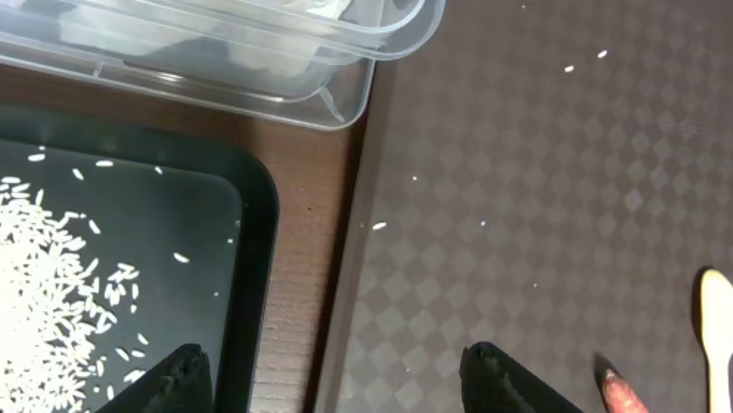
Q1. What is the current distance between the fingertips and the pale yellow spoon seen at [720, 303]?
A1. 12.3in.

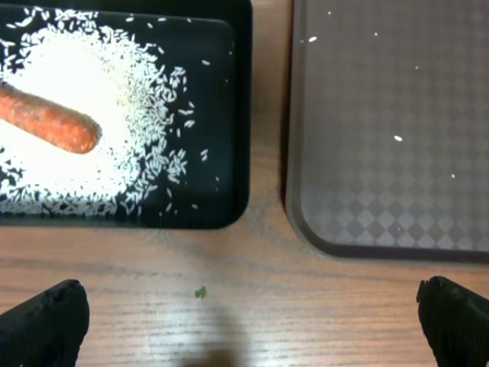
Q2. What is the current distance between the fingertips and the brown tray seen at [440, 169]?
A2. 10.5in.

